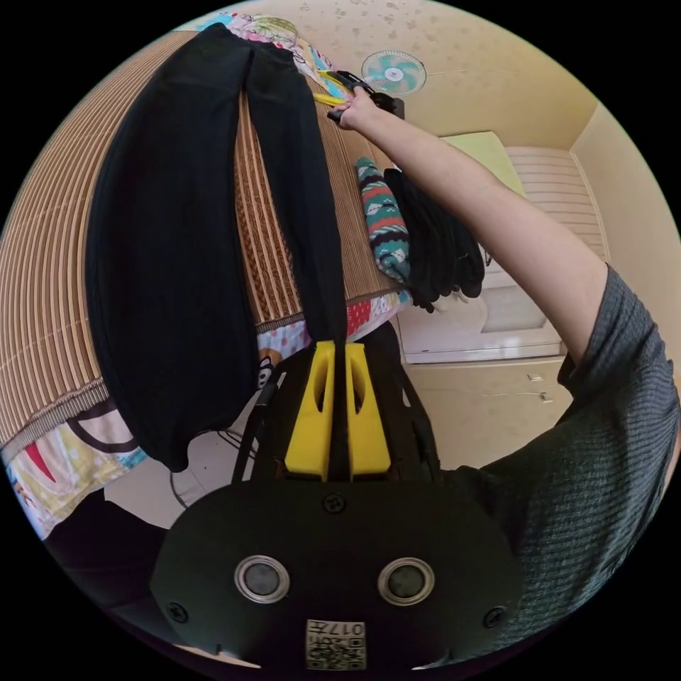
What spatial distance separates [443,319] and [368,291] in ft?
8.60

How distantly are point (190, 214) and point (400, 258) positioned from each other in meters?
0.50

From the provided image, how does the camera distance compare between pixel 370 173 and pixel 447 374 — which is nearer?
pixel 370 173

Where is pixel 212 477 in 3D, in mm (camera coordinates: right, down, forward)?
(-656, 631, 735)

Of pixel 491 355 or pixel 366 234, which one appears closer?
pixel 366 234

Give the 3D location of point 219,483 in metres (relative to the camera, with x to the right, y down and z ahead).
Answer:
(-0.634, 0.676, 0.752)

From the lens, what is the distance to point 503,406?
3.596 feet

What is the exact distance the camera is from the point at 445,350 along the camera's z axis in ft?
9.22

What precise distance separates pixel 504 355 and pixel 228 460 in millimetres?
3264

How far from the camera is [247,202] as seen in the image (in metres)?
0.19

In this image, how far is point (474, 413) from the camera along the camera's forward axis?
45.62 inches

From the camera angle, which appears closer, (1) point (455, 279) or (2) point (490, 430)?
(1) point (455, 279)

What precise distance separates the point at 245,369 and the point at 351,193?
0.54m

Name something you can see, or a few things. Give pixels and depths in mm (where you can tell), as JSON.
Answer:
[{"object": "fan", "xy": [394, 70]}, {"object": "white cabinet", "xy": [483, 326], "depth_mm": 2416}, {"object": "folded teal patterned garment", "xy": [383, 216], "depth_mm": 485}, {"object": "black pants", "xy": [170, 248]}, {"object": "striped bamboo mat", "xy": [42, 284]}]

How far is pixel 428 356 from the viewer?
2.96 metres

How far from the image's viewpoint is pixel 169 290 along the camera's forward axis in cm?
12.9

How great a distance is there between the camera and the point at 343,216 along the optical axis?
0.40 meters

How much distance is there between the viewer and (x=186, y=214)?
0.13 metres
